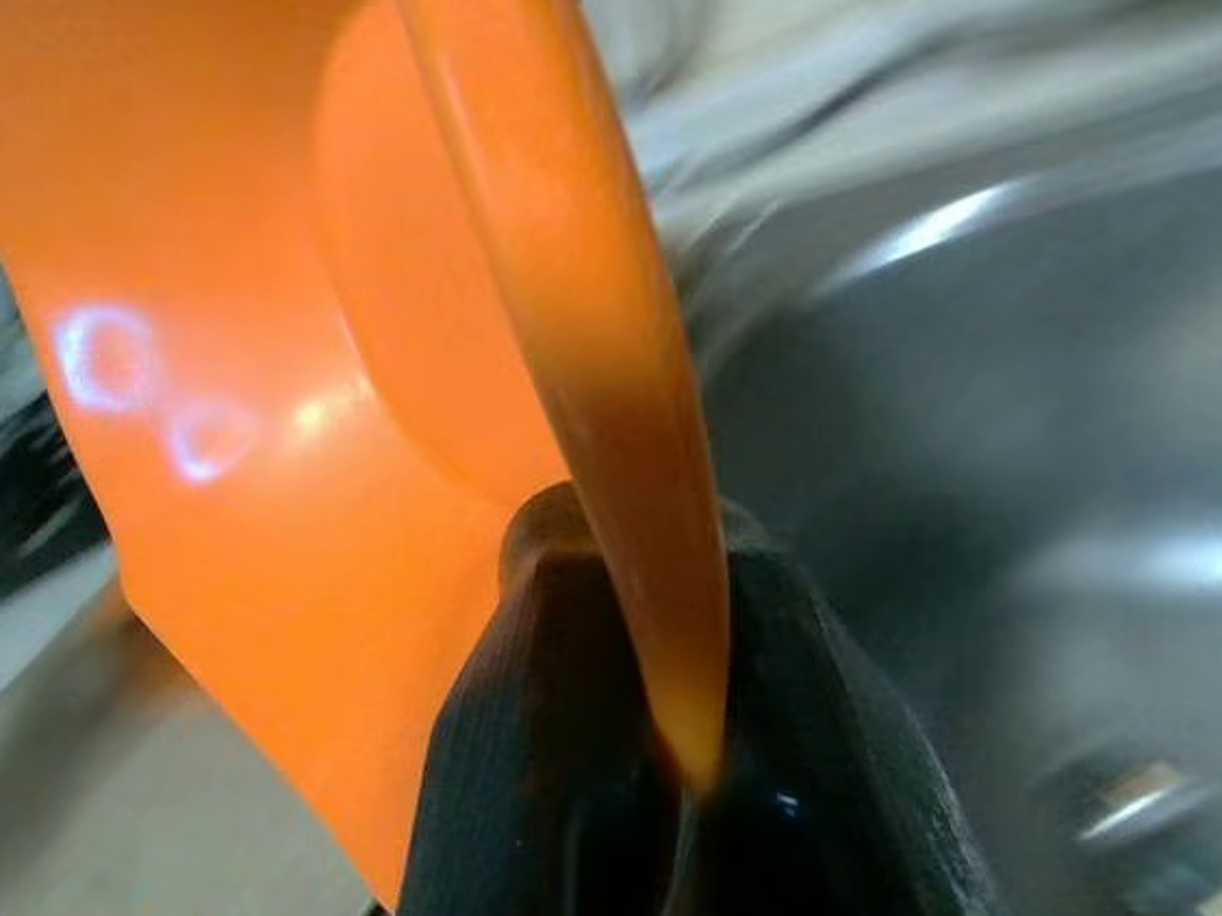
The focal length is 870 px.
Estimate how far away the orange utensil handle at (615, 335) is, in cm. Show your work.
Actual size ≈ 1.0 cm
Opposite edges: (531, 365), (678, 314)
Size in the image = √((678 - 531)² + (365 - 314)²) = 156 px
Distance = focal length × actual size / size in the image = 870 × 1.0 / 156 = 5.6 cm
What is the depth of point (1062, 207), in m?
0.280
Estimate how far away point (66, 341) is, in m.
0.186
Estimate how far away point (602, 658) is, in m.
0.062
